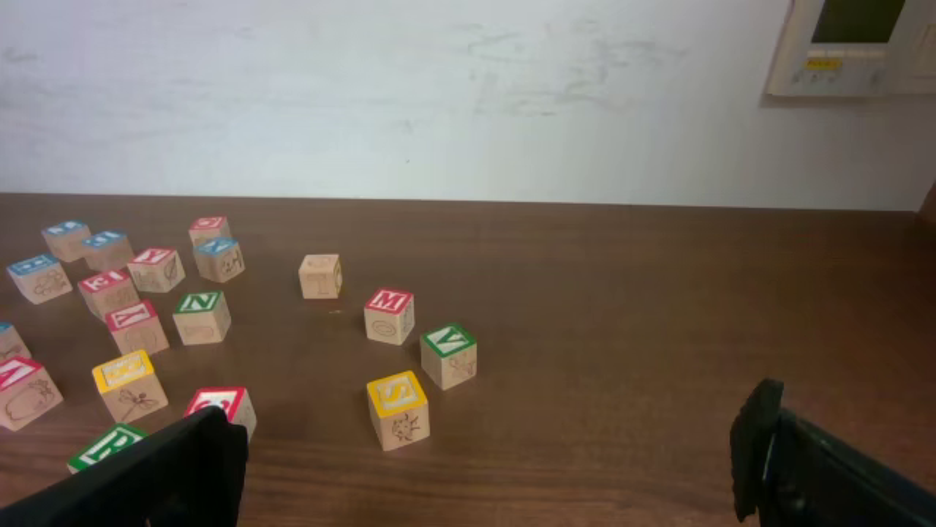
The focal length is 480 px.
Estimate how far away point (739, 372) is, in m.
0.35
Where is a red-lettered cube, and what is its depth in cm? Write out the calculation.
Location: (157, 271)
Opposite edges: (150, 250), (163, 291)
Size in pixels = sqrt((163 - 150)**2 + (291 - 250)**2) = 43 px
True size ~ 4.1 cm
Distance from the camera = focal length * true size / size in pixels = 480 * 4.1 / 43 = 45.8 cm
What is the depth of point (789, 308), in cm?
42.3
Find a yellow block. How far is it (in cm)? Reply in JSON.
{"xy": [119, 372], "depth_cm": 30.3}
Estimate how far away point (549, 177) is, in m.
0.61
